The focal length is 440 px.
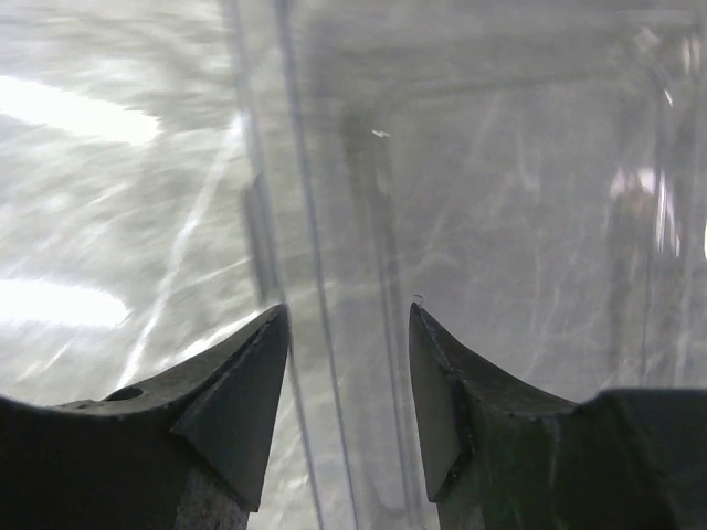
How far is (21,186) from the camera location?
0.618 ft

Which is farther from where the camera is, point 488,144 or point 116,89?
point 488,144

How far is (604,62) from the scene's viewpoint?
241mm

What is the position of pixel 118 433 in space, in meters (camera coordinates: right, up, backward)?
(-0.027, -0.019, -0.049)

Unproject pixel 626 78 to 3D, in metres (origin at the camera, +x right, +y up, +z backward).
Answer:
(0.152, 0.106, -0.247)

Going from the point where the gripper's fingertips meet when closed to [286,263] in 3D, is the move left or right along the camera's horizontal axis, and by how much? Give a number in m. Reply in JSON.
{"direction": "left", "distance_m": 0.034}

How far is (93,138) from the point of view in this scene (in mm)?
190

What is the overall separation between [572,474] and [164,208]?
0.674ft

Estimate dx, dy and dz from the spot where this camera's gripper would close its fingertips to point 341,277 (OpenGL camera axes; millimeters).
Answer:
(-6, 10, -86)

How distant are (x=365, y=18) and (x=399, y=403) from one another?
0.21 metres

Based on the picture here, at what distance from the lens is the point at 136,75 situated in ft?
0.62

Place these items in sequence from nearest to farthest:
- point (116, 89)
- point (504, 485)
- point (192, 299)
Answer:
point (504, 485)
point (116, 89)
point (192, 299)

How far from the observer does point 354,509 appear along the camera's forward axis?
0.28 metres

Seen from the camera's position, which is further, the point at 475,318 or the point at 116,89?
the point at 475,318

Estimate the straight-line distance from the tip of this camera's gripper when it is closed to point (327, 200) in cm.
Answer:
9.0

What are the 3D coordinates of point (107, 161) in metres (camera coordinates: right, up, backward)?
(-0.115, 0.045, -0.194)

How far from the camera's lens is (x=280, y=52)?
7.87 inches

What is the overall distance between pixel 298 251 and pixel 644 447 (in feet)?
0.67

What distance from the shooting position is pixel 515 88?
23.2cm

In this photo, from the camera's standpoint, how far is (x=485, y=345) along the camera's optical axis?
0.886 ft

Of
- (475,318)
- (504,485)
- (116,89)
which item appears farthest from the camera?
(475,318)

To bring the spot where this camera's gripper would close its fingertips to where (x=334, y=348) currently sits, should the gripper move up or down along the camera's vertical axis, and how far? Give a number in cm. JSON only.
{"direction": "down", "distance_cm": 3.0}

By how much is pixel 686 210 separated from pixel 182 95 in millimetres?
310

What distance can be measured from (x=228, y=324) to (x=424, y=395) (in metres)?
0.14

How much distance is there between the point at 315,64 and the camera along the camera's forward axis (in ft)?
0.67

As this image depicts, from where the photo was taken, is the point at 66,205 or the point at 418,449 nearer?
the point at 66,205

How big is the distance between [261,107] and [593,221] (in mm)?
206
